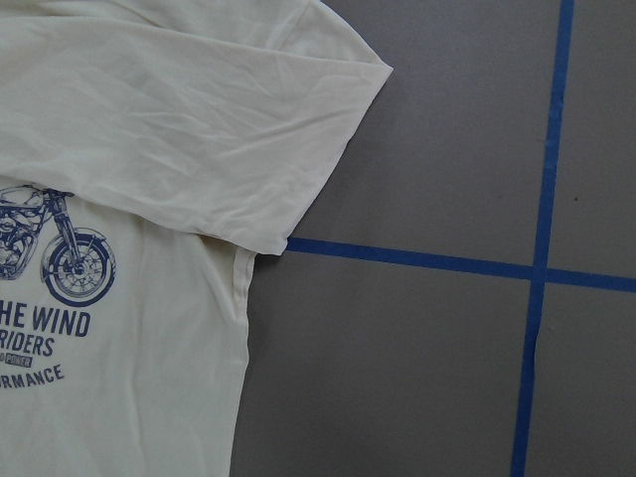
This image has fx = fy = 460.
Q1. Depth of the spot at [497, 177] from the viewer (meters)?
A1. 0.329 m

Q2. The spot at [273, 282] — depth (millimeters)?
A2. 325 mm

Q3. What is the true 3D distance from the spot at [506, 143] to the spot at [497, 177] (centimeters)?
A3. 2.5 cm

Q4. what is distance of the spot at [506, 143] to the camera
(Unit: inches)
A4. 13.0 in

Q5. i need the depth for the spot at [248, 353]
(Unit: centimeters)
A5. 32.2 cm

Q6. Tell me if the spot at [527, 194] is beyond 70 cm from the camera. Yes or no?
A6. no

